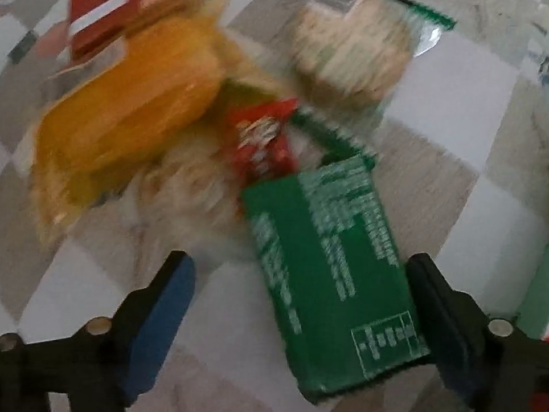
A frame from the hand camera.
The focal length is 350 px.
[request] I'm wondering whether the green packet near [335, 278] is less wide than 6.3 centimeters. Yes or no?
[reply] yes
